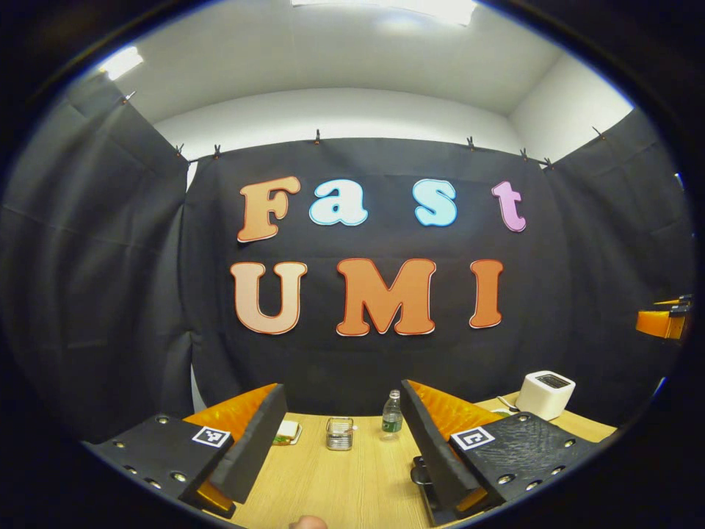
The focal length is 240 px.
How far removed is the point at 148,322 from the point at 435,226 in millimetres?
1225

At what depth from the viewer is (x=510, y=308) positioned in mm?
821

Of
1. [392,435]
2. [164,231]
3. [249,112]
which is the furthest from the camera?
[249,112]

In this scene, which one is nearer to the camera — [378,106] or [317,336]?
[317,336]

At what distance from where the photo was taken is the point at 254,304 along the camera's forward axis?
85.4cm

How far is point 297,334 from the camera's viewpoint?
840 millimetres

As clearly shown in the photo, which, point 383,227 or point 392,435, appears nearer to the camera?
point 392,435

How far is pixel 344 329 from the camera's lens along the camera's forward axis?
0.838 meters

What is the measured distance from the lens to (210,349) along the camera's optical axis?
0.806 m

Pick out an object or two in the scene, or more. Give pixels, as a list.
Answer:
- table (349, 485)

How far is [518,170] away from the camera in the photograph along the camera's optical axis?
909mm

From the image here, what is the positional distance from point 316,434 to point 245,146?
157.8 centimetres

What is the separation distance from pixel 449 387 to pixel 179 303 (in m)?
1.211

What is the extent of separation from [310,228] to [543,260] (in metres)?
1.075

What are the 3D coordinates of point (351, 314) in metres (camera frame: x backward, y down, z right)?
(-0.844, 0.210, -0.003)

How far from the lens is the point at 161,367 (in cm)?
60.2

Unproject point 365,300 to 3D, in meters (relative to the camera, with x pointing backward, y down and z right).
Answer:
(-0.849, 0.148, 0.048)

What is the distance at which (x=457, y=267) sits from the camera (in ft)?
2.785
